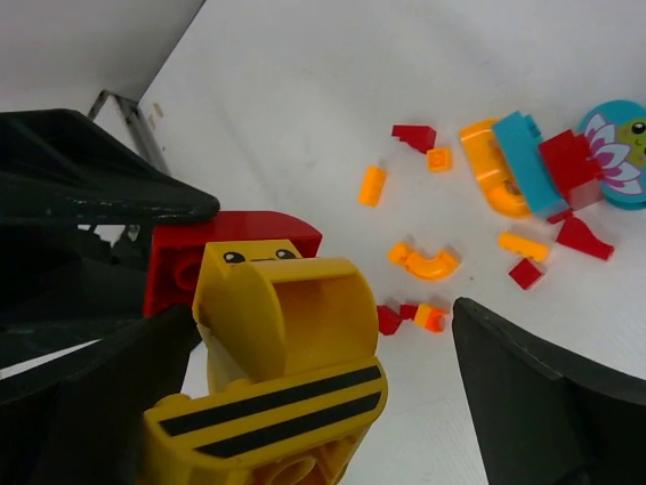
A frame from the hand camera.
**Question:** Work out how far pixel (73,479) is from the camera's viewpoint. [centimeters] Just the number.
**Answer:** 8

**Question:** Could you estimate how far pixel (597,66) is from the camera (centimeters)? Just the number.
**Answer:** 29

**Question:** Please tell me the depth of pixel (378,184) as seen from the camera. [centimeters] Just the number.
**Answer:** 37

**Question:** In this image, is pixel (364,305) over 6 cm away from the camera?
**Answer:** Yes

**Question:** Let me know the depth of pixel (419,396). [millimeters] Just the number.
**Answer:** 341

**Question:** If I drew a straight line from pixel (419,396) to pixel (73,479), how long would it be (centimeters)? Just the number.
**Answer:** 29

